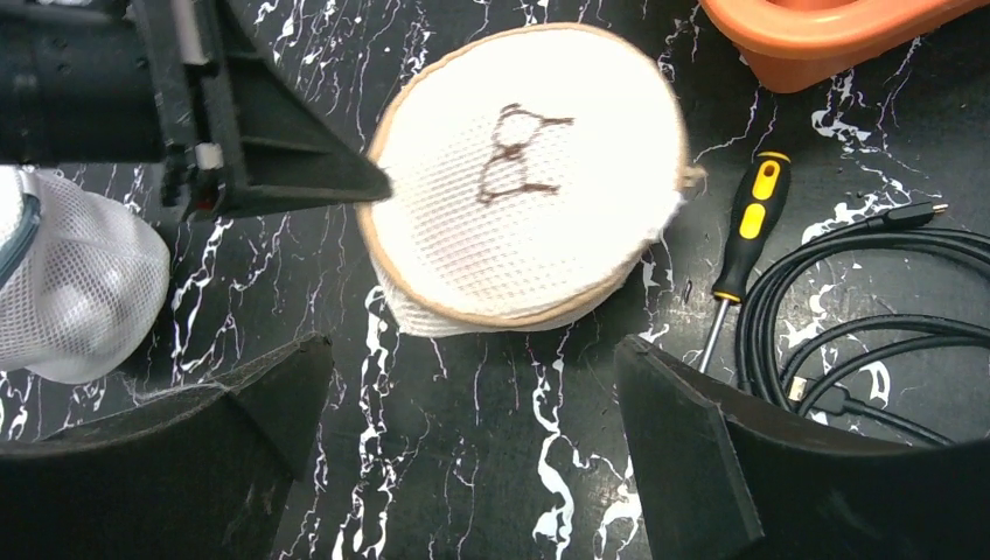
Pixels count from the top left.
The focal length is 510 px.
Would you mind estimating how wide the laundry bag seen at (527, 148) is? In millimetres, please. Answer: 160mm wide.
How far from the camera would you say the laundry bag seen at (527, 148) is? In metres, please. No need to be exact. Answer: 0.23m from the camera.
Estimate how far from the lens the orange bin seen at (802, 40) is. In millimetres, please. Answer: Looks like 199mm.
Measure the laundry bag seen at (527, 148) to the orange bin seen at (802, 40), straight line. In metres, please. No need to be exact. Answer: Roughly 0.12m in a straight line.
